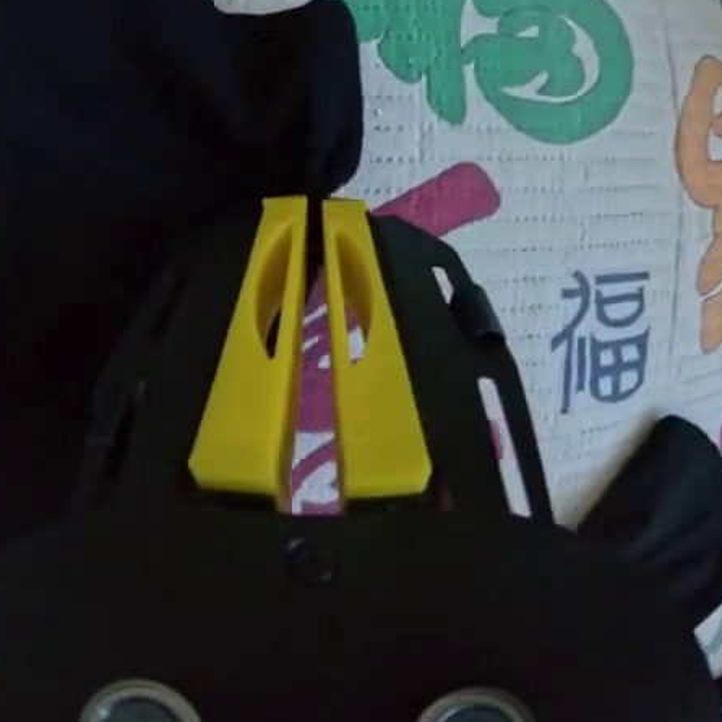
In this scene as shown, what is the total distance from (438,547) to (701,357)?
208 mm

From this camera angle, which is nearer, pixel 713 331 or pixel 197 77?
pixel 197 77

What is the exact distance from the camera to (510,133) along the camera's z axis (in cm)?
15.0

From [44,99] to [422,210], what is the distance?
0.155 meters

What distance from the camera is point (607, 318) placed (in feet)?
0.589

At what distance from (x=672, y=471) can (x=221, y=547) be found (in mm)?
225

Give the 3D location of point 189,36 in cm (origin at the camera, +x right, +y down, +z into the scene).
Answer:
(-6.1, -10.9, 12.3)

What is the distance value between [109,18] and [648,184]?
23.2cm

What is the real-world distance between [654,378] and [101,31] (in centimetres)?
28.0

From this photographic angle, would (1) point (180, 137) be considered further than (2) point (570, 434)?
No

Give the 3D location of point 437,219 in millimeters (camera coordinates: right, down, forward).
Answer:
(28, -50, 159)

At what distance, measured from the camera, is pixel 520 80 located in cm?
14.3

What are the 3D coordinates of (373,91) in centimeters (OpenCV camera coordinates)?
(0.6, -9.4, 14.1)

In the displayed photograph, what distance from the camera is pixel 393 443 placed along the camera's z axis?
72 mm

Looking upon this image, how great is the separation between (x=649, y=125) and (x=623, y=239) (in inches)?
1.99

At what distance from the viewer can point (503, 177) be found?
0.155 meters

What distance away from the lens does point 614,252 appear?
17.0 cm

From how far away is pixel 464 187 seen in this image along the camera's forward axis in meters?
0.155

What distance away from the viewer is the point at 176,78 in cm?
12.9

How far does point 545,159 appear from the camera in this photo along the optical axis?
0.507 ft

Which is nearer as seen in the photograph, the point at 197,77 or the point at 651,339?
the point at 197,77
